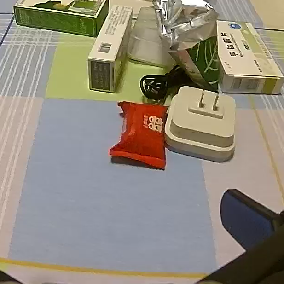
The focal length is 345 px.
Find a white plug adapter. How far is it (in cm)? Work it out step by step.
Location: (201, 127)
Edges: (166, 115), (235, 132)
Size in the image = √((235 - 166)² + (132 - 115)²) = 71 px
Real size ≈ 6.1 cm
Depth = focal length · real size / size in the image = 345 · 6.1 / 71 = 29.6 cm
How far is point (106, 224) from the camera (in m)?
0.243
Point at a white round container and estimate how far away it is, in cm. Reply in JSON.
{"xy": [143, 39], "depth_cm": 38.7}
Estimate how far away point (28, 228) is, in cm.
23.8
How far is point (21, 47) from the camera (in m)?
0.404
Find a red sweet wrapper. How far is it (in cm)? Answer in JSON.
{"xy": [141, 134], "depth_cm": 28.4}
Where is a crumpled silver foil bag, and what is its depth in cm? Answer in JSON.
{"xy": [178, 9], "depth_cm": 35.1}
